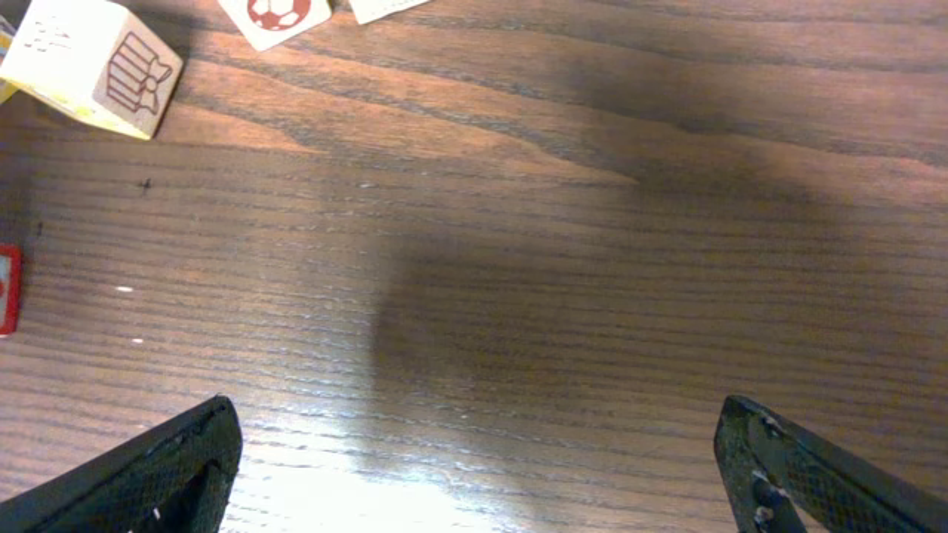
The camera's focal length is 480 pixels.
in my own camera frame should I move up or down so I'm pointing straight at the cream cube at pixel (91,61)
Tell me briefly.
The answer is up.
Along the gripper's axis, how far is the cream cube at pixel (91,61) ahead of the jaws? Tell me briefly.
It's 7.3 cm.
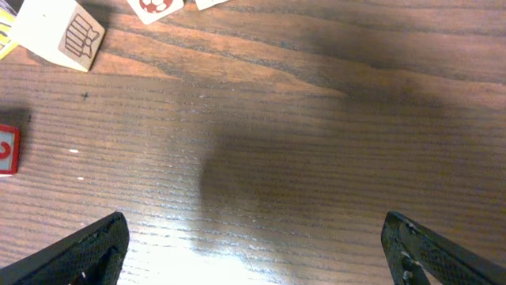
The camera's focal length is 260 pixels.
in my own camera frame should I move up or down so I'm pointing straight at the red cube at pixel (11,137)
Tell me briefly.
The answer is up.
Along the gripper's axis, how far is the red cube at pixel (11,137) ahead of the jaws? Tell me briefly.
It's 6.7 cm.
